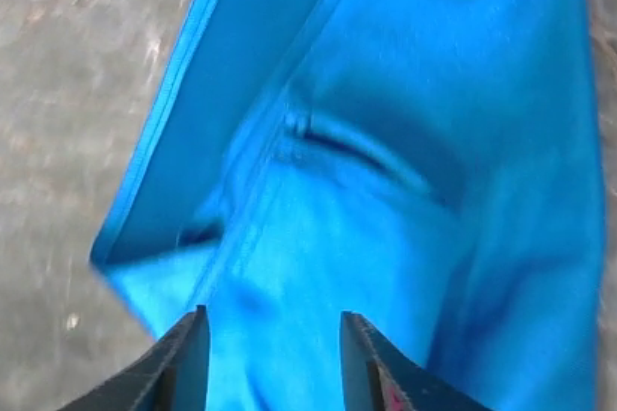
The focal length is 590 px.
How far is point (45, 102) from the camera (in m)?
0.251
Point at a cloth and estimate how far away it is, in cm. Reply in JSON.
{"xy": [368, 142], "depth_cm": 20.9}
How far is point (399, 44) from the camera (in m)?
0.195
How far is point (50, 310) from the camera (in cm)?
29.4
